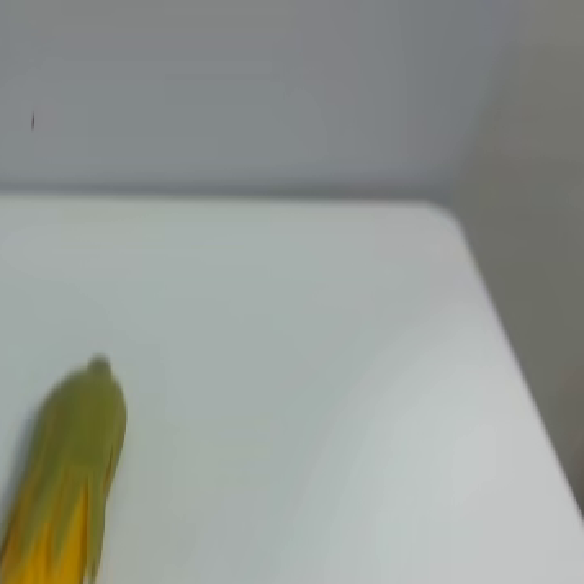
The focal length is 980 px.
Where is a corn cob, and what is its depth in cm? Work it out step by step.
Position in the image: (54, 512)
Endpoints: (13, 500), (103, 530)
Size in the image = √((103 - 13)² + (530 - 500)²) = 95 px
Actual size ≈ 4.8 cm
Distance = focal length × actual size / size in the image = 980 × 4.8 / 95 = 49.5 cm
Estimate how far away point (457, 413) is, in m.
0.598
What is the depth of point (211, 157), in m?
0.721
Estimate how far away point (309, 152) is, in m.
0.724
